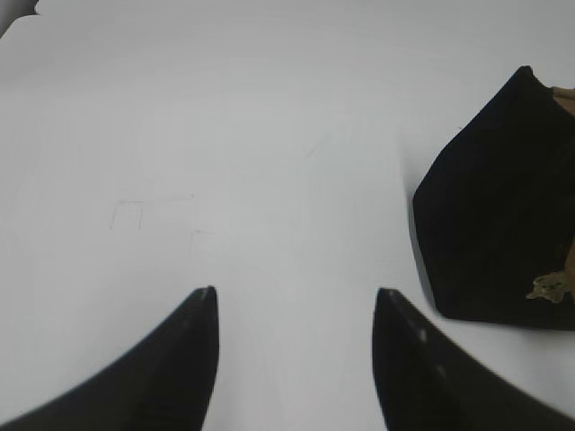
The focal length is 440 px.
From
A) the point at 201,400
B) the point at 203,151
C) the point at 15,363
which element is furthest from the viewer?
the point at 203,151

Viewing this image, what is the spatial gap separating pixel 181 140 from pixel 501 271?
11.00 inches

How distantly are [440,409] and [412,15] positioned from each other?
632 mm

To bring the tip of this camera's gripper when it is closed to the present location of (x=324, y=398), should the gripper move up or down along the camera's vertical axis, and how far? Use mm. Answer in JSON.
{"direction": "down", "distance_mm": 84}

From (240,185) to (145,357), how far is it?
0.29 m

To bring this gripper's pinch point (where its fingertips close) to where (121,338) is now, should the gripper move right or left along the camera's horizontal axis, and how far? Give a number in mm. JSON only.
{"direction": "left", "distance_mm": 107}

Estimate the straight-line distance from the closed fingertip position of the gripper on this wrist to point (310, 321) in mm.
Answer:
183

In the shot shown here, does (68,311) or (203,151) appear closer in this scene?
(68,311)

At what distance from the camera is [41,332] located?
27.4 cm

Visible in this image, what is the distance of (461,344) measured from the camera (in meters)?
0.30

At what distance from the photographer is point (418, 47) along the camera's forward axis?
0.56 meters

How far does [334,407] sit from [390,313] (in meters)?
0.19

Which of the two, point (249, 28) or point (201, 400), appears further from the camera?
point (249, 28)

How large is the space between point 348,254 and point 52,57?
1.220 ft

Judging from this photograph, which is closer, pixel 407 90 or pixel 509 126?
pixel 509 126

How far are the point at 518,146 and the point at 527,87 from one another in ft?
0.11

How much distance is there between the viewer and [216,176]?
37.5cm

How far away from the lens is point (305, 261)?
327mm

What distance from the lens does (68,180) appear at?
1.164ft

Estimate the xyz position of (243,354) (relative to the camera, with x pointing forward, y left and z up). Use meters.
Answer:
(0.278, 0.029, -0.095)

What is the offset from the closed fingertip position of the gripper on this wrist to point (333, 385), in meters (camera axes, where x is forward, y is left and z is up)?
(0.151, -0.024, -0.079)

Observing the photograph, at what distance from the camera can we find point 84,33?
49.9cm

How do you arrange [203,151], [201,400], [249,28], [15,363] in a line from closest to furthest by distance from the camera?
[201,400]
[15,363]
[203,151]
[249,28]

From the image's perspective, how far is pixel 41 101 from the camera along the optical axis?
1.361 ft

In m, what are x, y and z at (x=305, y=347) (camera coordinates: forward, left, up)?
(0.284, -0.010, -0.093)

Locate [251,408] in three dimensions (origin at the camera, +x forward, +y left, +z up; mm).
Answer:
(258, 23, -119)

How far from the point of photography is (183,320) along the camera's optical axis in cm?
9.6
